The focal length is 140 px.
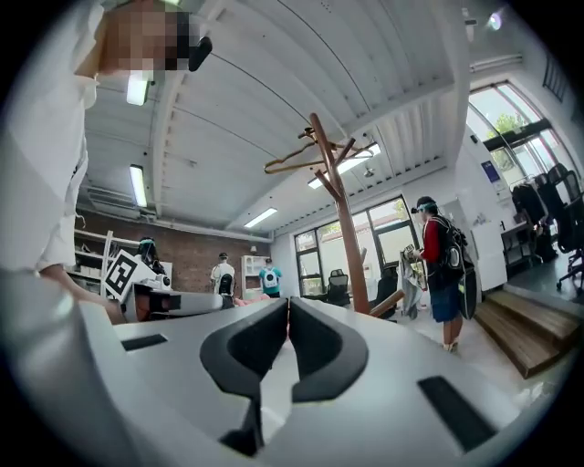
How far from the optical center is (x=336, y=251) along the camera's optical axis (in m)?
3.852

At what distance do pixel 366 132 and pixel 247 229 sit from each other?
171.68 inches

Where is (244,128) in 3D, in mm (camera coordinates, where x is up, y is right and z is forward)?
(1314, -635, 1480)

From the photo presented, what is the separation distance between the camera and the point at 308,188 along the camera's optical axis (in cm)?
295.8

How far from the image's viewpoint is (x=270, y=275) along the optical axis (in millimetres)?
3658

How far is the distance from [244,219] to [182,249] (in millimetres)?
1995

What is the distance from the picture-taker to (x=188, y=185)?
2268mm

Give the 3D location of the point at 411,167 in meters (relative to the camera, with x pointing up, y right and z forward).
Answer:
(1.393, 2.635, 2.337)

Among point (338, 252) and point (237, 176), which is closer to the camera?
point (237, 176)

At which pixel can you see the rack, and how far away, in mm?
(344,224), 320 mm

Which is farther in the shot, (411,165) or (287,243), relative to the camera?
(287,243)

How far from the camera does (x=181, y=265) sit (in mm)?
3070

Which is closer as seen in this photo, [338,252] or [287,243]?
[338,252]

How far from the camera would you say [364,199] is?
3172 millimetres

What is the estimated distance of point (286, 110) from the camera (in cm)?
133.6

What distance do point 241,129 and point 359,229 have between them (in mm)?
3455

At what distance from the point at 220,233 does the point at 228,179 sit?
212.2 centimetres

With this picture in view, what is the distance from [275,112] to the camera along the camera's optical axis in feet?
4.414
